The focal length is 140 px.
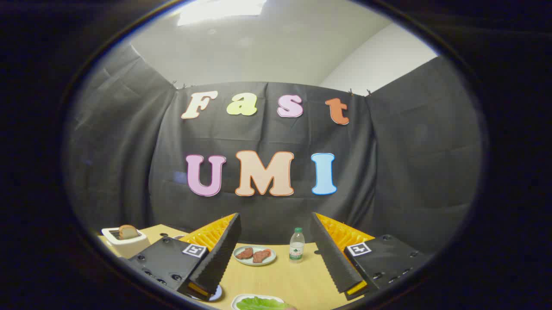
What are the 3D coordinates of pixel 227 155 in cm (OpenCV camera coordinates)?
(-33.1, -3.9, 85.2)

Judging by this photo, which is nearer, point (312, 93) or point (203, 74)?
point (312, 93)

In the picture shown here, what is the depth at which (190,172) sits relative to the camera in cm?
81.4

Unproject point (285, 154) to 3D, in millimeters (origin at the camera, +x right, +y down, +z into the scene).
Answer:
(34, -44, 866)

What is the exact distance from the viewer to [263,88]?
0.97m

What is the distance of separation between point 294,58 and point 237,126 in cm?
169.1

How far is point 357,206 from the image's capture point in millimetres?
785

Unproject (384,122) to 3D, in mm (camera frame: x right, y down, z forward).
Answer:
(789, -327, 820)

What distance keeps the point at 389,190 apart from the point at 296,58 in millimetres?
2193

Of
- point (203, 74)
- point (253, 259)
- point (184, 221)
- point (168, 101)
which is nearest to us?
point (253, 259)

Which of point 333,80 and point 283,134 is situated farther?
point 333,80

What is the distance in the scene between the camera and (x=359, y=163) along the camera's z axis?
0.84 m

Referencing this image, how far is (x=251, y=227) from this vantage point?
778 millimetres

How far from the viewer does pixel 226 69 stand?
5.421ft

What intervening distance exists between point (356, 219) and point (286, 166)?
65.0 centimetres

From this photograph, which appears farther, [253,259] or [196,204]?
[196,204]

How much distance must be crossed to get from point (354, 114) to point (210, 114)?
1.11m

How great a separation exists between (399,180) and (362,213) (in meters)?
0.36

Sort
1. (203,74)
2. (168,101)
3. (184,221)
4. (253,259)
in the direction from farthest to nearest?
1. (203,74)
2. (168,101)
3. (184,221)
4. (253,259)

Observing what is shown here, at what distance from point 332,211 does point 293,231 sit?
28.3 cm

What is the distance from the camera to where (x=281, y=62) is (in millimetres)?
1645

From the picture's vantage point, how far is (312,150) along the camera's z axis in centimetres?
88.8

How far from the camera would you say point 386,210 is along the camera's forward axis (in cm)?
67.8
